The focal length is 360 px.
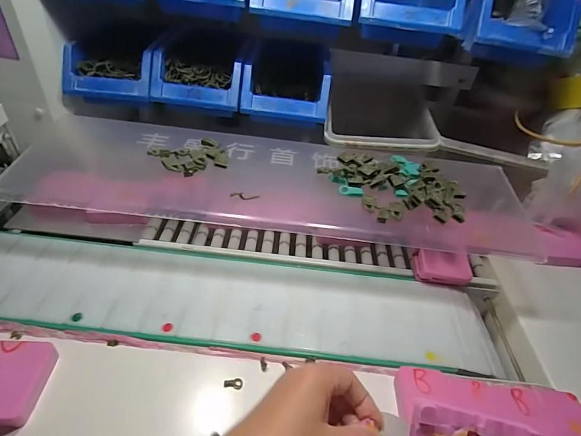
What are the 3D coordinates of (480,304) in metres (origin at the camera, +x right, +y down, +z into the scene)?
(0.266, 0.121, 0.498)

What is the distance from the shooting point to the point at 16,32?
17.83 inches

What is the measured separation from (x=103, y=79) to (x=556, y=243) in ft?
2.355

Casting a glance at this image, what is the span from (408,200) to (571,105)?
1.054 feet

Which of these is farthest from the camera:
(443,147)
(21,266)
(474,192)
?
(474,192)

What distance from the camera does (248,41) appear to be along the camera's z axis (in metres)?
0.547

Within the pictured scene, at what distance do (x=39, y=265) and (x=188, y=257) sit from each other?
0.561ft

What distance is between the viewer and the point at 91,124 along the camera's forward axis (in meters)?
0.531

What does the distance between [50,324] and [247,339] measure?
20.5 cm

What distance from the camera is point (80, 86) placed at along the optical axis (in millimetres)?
508

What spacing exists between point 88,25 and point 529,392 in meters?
0.723

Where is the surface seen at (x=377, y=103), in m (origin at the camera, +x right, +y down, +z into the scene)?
(0.164, -0.214, 0.668)

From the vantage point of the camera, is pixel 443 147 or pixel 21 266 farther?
pixel 443 147

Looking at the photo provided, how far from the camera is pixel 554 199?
53.3cm

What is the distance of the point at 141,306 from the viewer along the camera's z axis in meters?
0.393

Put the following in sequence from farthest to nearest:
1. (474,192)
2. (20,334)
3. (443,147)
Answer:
(474,192), (443,147), (20,334)

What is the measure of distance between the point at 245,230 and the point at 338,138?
186 mm

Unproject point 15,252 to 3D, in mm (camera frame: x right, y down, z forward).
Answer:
(-337, 42, 436)

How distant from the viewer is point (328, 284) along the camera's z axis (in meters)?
0.446

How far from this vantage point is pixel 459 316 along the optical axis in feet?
1.417

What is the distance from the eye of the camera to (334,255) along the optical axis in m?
0.498

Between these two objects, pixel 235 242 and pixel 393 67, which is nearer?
pixel 235 242

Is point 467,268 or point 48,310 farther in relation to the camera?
point 467,268
